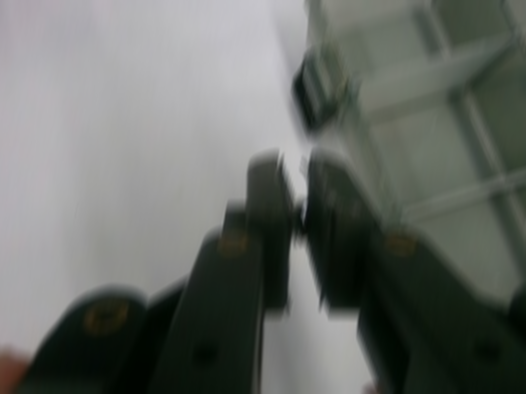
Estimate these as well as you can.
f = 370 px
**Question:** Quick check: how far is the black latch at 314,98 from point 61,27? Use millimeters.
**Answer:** approx 141 millimeters

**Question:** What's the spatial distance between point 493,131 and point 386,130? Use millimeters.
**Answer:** Approximately 46 millimeters.

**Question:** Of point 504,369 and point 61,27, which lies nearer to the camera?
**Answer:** Point 504,369 is the nearer one.

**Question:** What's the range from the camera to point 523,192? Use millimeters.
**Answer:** It's about 156 millimeters away.

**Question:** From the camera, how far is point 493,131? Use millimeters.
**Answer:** That's 161 millimeters.

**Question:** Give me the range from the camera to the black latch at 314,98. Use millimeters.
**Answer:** Close to 148 millimeters.

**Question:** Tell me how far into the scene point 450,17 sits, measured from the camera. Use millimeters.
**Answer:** About 173 millimeters.

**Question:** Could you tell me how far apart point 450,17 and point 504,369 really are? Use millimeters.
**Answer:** 177 millimeters or so.

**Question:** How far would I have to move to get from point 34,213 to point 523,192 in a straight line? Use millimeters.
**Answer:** Straight line: 223 millimeters.

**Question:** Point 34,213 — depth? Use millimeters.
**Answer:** Around 176 millimeters.

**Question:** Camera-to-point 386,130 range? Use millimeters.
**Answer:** Somewhere near 168 millimeters.

